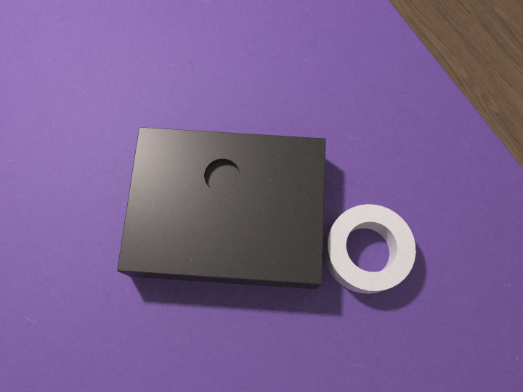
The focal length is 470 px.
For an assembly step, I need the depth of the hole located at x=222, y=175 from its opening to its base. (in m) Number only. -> 0.006
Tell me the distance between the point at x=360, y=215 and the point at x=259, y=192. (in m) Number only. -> 0.067
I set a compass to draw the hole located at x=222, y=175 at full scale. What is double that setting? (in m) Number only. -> 0.023
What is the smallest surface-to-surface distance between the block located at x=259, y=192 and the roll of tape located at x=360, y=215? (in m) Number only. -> 0.004
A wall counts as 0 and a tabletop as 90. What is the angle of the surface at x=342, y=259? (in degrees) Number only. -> 90
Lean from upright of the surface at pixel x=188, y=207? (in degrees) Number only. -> 90
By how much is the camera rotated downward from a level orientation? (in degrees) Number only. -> 73
